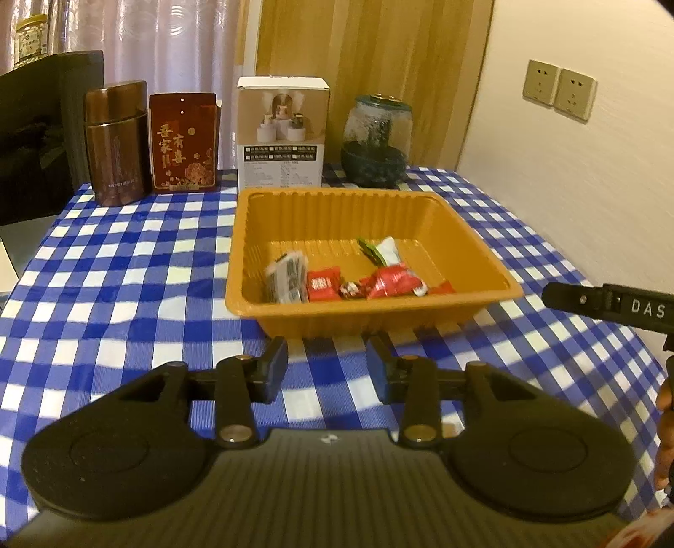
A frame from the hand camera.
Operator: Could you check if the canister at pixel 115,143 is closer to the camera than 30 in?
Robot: yes
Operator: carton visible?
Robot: yes
